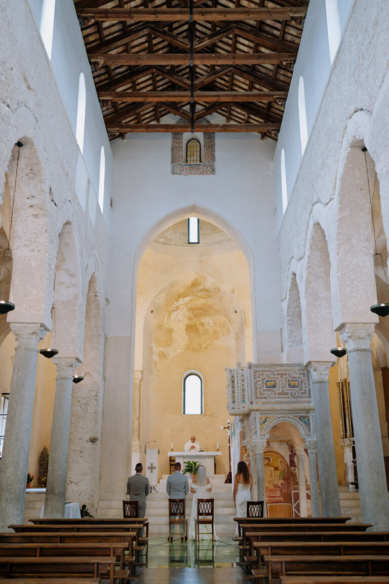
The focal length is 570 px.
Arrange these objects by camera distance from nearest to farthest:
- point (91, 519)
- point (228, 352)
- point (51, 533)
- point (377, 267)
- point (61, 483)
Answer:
point (51, 533) → point (91, 519) → point (61, 483) → point (377, 267) → point (228, 352)

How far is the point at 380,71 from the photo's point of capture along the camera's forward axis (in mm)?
7848

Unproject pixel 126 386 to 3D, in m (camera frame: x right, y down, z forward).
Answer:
(-1.99, 2.78, 16.86)

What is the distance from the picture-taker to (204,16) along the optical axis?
45.2 ft

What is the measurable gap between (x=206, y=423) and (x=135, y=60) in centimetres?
1578

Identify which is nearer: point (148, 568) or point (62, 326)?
point (148, 568)

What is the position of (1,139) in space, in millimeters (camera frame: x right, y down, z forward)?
(-2628, -2077, 7785)

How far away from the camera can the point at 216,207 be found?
1881 centimetres

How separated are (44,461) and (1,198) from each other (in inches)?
509

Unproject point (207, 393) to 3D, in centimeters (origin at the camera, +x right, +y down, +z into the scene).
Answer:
(61, 458, 2581)

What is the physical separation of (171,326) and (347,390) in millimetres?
9871

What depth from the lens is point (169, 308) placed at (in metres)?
25.6

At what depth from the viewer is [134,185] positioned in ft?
62.3

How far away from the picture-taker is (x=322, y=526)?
8055 millimetres

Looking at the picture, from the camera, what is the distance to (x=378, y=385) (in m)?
17.8

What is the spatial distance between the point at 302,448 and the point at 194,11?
1108 centimetres

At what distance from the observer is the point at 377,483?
8953mm

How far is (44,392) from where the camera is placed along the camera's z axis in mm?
19141

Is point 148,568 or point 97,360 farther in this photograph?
point 97,360

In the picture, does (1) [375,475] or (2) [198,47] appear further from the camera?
(2) [198,47]

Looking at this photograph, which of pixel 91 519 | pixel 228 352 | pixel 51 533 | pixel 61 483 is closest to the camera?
pixel 51 533

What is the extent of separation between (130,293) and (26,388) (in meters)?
8.36

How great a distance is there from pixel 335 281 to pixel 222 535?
700cm
